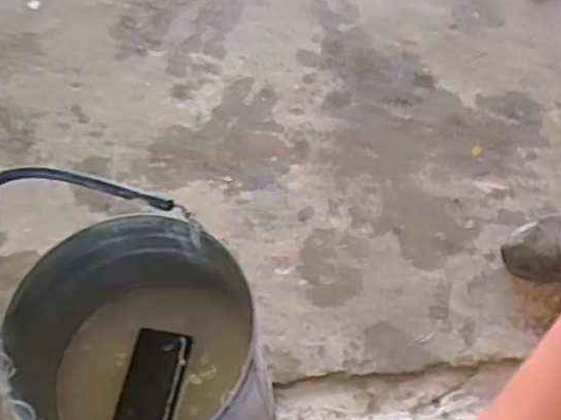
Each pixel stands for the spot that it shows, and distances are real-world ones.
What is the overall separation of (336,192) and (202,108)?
0.30 m

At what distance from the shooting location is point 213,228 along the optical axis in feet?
4.01

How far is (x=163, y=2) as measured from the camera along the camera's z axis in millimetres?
1488

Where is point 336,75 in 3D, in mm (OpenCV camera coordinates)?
(104, -252, 1358)

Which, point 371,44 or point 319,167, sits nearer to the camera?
point 319,167

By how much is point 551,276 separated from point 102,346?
67.8 cm

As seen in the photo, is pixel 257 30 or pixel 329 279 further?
pixel 257 30

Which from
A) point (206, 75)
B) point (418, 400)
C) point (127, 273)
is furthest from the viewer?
point (206, 75)

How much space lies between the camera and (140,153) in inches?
50.85

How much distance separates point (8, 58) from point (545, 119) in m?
1.02

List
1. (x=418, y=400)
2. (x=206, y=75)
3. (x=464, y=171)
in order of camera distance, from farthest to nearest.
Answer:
(x=206, y=75) > (x=464, y=171) > (x=418, y=400)

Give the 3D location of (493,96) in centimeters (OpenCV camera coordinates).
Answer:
(39.5, -21.1, 133.6)

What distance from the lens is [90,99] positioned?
1.36 metres

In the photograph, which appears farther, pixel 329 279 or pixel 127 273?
pixel 329 279

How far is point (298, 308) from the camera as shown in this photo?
1.14m

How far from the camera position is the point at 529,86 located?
52.97 inches

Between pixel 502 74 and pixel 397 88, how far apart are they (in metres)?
0.20

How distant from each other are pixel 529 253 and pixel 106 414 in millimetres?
670

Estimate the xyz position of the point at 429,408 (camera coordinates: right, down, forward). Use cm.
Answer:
(22.0, 29.2, 106.9)

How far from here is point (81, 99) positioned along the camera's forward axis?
1365mm

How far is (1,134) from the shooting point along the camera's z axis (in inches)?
52.35

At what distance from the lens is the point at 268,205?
123.8 centimetres

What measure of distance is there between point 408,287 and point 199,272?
361 millimetres
